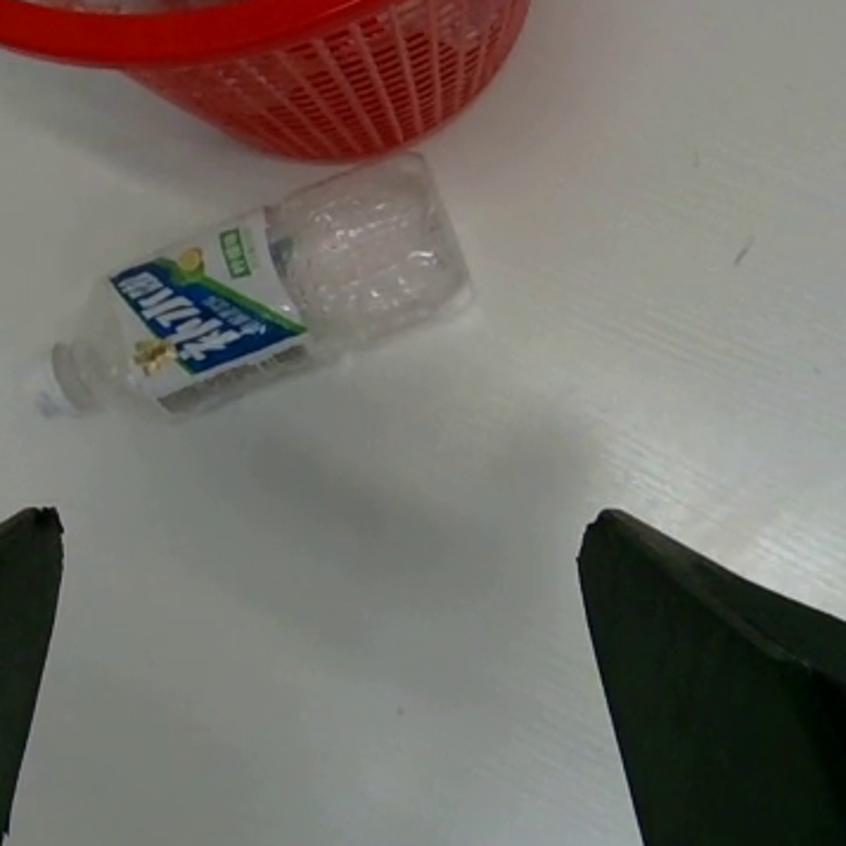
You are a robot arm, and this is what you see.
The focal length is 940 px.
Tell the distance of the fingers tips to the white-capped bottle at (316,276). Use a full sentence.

The white-capped bottle at (316,276) is located 227 mm from the end effector's fingertips.

